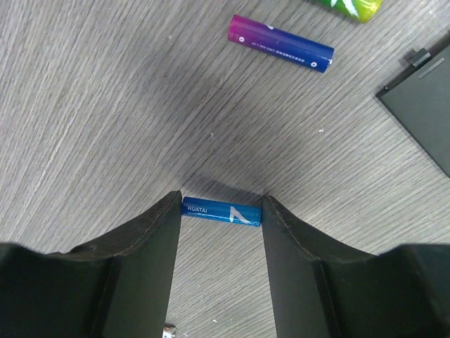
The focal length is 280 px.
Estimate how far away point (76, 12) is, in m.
0.13
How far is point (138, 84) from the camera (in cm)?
13.9
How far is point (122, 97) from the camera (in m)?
0.14
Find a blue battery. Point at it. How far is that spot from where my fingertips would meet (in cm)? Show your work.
Where the fingertips would meet: pixel (220, 202), depth ≈ 14.9 cm
Blue battery: pixel (214, 210), depth ≈ 14.7 cm
Forward = object depth - fingertip depth = 14.7 - 14.9 = -0.2 cm
Right of the fingertips ≈ -0.3 cm
Down from the fingertips ≈ 0.4 cm
Straight-line distance = sqrt(forward^2 + right^2 + down^2) = sqrt((-0.2)^2 + (-0.3)^2 + 0.4^2) = 0.5 cm
